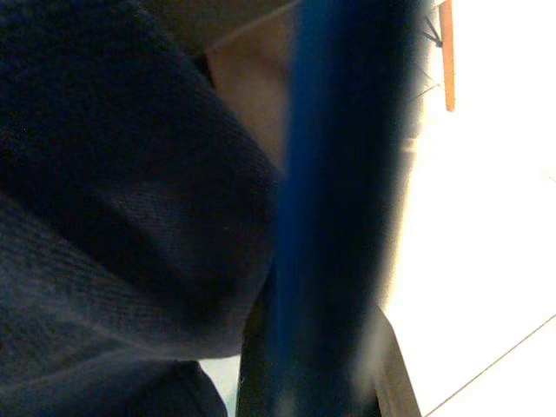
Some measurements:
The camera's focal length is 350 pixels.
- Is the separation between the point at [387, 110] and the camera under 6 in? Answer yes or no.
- yes
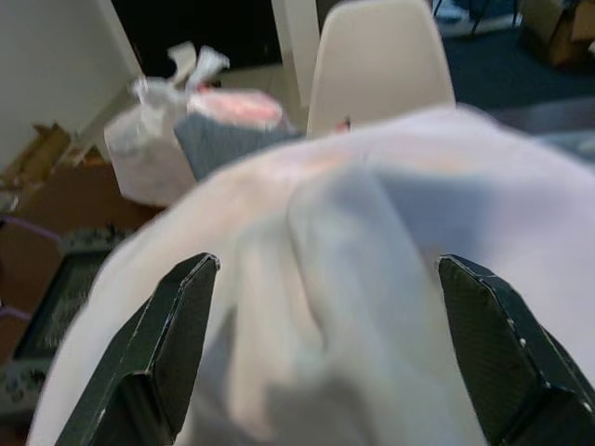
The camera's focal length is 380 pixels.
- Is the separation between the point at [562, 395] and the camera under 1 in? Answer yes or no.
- no
